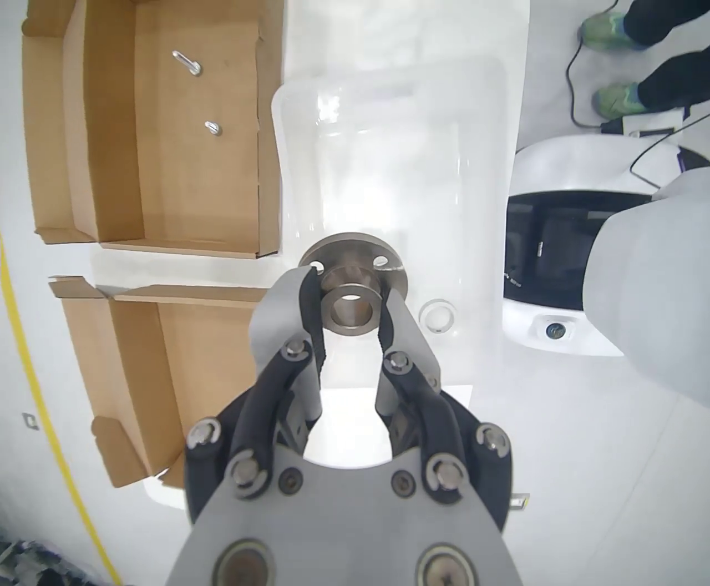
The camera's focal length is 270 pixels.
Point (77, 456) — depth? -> Estimated at 1542 mm.
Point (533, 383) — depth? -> Estimated at 1162 mm.
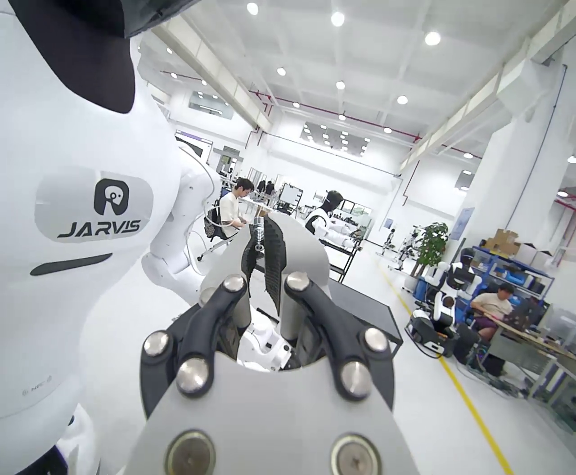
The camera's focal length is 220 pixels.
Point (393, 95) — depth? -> Estimated at 5044 mm.
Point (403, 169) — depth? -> Estimated at 6989 mm.
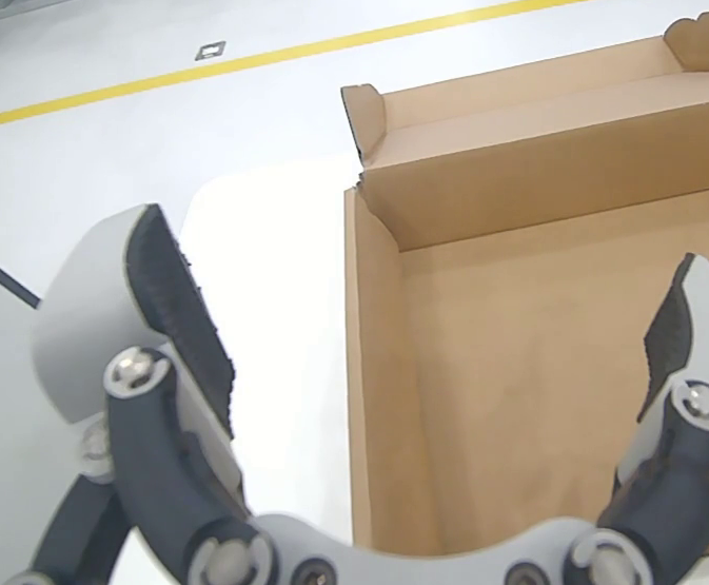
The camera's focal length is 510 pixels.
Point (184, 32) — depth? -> Estimated at 2334 mm.
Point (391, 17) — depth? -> Estimated at 1956 mm.
